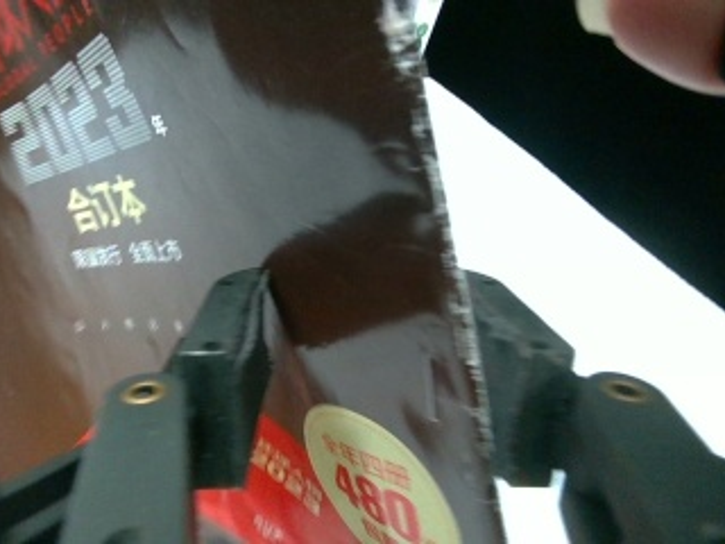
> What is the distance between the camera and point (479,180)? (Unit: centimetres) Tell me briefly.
Maybe 45.4 centimetres.
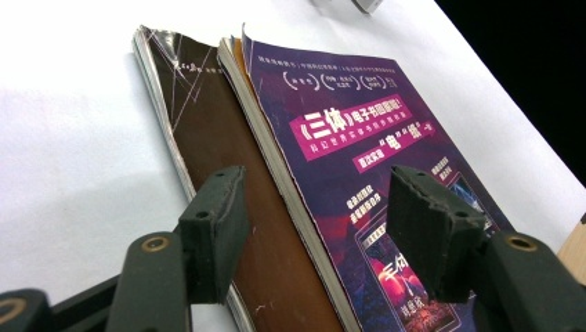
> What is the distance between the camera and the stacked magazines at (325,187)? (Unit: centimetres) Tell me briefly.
Maybe 15.5 centimetres.
